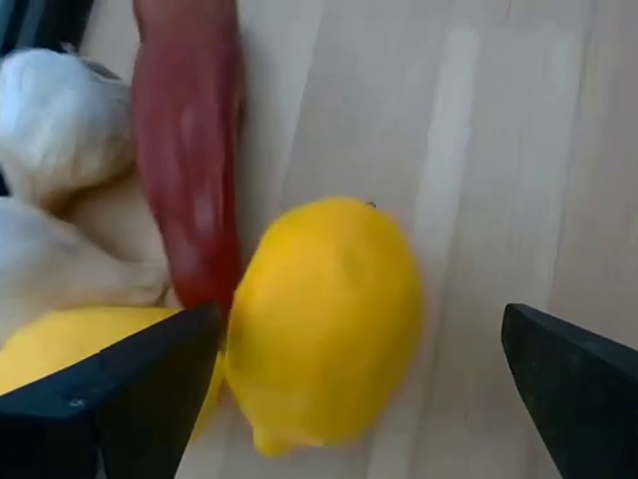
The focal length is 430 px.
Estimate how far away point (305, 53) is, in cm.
15.9
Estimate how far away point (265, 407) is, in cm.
10.2
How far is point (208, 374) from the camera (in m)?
0.095
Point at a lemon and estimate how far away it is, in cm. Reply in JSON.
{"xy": [323, 319], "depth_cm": 9.7}
